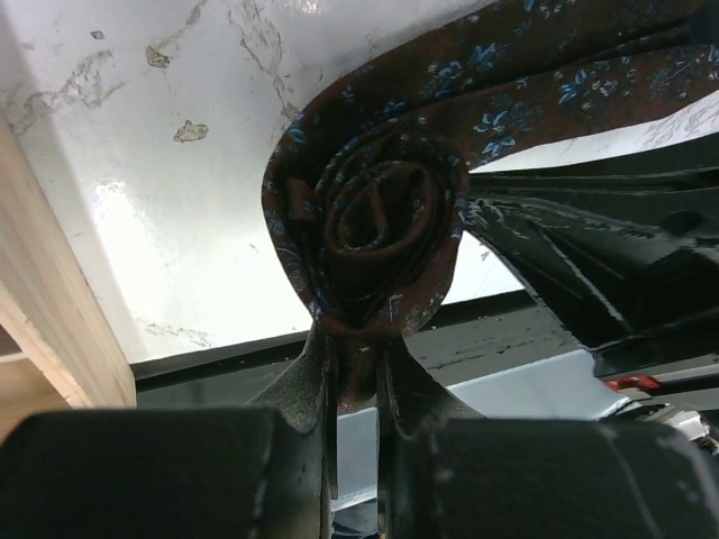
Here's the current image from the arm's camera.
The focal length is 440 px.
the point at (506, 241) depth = 16.4 centimeters
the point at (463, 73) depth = 15.3 centimeters
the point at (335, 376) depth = 9.6 centimeters
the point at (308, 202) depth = 12.3 centimeters
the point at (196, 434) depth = 3.4 centimeters
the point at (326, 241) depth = 12.0 centimeters
